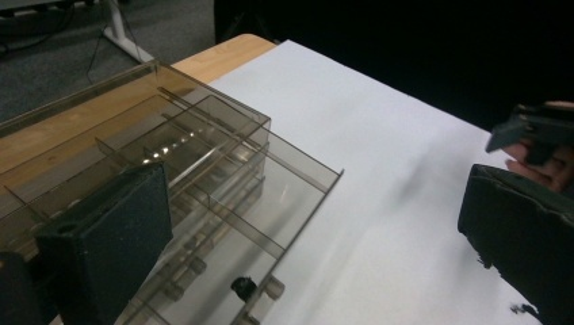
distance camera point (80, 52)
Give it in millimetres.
1448
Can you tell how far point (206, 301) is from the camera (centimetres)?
23.8
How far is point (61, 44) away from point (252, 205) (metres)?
1.732
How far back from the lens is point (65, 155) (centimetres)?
24.4
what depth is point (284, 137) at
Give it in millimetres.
389
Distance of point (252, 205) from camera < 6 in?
no
